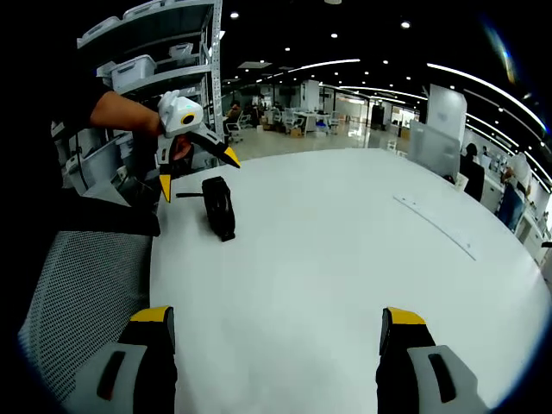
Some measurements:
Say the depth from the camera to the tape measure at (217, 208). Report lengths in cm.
approximately 29.7 centimetres

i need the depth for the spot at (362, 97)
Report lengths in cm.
approximately 439.9 centimetres

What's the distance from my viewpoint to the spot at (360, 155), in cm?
approximately 65.9 centimetres

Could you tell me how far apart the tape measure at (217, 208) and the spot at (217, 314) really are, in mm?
approximately 173 millimetres

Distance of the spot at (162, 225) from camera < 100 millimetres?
no

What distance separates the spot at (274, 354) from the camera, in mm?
approximately 151 millimetres

